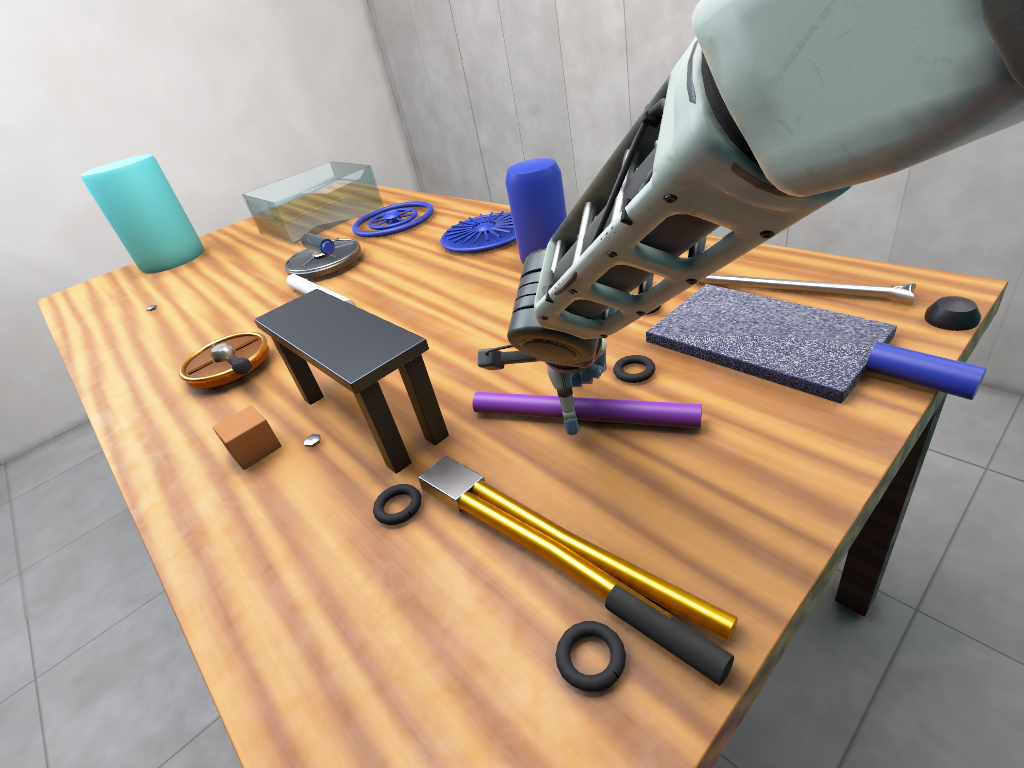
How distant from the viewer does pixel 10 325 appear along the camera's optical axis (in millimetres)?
2170

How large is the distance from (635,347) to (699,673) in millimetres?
453

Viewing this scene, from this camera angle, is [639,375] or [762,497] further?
[639,375]

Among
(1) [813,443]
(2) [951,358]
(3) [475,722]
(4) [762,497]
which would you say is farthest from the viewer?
(2) [951,358]

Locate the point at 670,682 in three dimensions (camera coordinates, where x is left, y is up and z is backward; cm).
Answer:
(-11.9, -22.5, -40.8)

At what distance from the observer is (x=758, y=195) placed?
21.0 centimetres

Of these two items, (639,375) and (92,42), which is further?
(92,42)

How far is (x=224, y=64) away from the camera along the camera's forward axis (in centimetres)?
237.3

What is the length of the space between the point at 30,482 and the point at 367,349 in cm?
235.5

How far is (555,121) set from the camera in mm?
2227

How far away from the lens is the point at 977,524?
125.6 centimetres

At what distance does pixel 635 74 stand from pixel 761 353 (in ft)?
5.19

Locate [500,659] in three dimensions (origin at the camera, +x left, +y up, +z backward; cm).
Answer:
(0.9, -22.7, -44.7)

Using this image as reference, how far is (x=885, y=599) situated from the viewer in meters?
1.16

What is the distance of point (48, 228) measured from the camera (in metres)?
2.15

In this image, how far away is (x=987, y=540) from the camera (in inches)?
48.08

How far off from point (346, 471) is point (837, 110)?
0.63 meters

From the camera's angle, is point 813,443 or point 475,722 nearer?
point 475,722

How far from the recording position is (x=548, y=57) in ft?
6.86

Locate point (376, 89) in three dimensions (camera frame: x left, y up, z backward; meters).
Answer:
(0.715, 1.554, -2.857)

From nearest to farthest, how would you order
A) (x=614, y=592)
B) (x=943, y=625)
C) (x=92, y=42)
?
1. (x=614, y=592)
2. (x=943, y=625)
3. (x=92, y=42)

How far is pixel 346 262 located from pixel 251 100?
5.973 feet

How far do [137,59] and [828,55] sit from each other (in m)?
2.84
